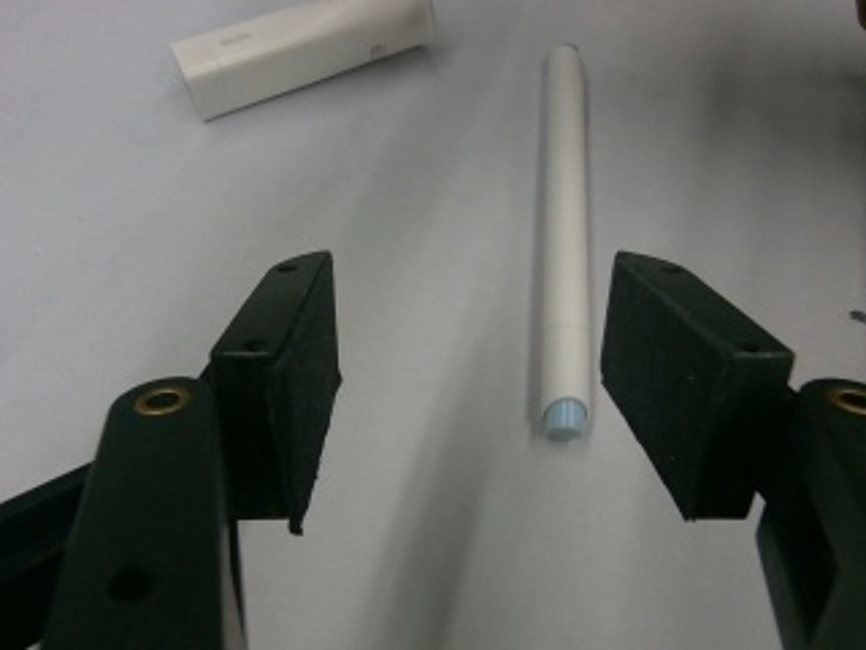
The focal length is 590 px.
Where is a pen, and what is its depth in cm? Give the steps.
Pixel: (561, 228)
Endpoints: (542, 243), (588, 243)
Size in pixels = 588 - 542 = 46 px
Real size ~ 1.4 cm
Distance from the camera = focal length * real size / size in pixels = 590 * 1.4 / 46 = 18.0 cm
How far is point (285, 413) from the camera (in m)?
0.07
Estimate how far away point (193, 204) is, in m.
0.18
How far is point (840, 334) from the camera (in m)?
0.18
